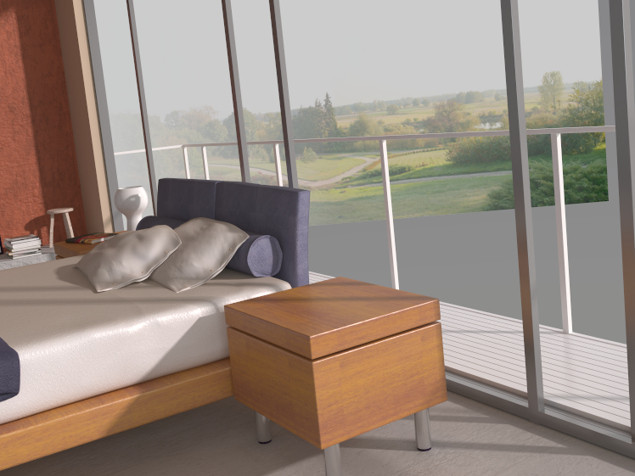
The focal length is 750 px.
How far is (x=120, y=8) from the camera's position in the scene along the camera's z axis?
23.4 metres

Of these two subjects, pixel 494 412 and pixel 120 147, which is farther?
pixel 120 147

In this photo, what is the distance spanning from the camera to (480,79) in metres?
22.6

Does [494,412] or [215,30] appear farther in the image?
[215,30]

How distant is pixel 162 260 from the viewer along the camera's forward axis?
3.54 m

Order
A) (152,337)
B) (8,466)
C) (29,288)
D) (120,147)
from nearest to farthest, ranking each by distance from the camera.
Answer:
(8,466)
(152,337)
(29,288)
(120,147)

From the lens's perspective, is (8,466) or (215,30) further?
(215,30)

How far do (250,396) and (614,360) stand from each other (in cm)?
161

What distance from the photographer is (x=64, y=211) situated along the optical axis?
22.7 ft

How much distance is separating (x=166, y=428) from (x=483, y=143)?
20.8m

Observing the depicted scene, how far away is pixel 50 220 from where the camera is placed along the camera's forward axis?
6.98 m

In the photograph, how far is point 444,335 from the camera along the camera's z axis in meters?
3.89

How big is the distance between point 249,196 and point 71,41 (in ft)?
13.0

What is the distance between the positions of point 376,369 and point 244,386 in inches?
23.3

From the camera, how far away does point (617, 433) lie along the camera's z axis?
2.67 meters

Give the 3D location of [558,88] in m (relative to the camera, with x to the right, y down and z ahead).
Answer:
(7.23, -4.49, 22.41)

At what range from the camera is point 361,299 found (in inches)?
111

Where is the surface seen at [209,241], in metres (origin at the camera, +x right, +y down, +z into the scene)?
(-0.50, 0.01, 3.47)

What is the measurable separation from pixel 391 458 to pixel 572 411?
72 cm

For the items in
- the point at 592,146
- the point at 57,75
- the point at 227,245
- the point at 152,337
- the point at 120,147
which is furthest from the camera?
the point at 120,147

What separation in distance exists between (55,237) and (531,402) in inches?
216

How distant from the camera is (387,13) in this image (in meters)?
22.6

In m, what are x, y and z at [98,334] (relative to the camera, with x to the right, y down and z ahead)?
(-0.81, 0.36, 2.80)
